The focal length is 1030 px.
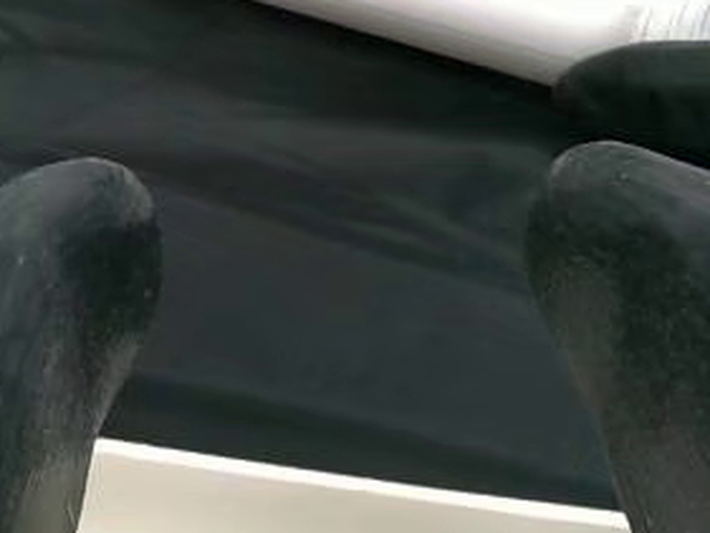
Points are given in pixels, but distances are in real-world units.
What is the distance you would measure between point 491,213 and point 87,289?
0.176m

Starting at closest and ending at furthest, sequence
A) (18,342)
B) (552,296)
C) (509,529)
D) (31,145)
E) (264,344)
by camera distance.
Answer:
(18,342) < (552,296) < (509,529) < (264,344) < (31,145)

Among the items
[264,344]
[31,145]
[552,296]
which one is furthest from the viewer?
[31,145]

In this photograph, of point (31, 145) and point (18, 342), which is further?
point (31, 145)

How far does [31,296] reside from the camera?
0.069 m

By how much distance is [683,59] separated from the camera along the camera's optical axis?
24.4 centimetres

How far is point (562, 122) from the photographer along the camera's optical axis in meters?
0.273

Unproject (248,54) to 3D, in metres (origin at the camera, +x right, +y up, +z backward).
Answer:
(-0.032, 0.064, -0.301)

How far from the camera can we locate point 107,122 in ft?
0.906

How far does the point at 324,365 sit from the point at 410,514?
0.155ft

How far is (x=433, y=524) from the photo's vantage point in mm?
176

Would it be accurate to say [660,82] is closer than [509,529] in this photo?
No

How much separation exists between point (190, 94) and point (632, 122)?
11.9 cm

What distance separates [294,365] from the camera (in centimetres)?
21.6

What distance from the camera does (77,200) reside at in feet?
0.275

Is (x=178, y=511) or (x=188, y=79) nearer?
(x=178, y=511)

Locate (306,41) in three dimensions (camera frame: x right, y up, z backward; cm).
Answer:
(-1.5, 6.9, -30.8)

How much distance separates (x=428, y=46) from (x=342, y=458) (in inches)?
5.68

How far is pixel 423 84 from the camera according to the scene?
289 millimetres

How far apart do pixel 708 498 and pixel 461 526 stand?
106 mm

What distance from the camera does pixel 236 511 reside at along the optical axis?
7.02 inches

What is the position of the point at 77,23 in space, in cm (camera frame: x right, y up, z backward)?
(-8.9, 7.8, -31.6)

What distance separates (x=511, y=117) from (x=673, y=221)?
0.661ft
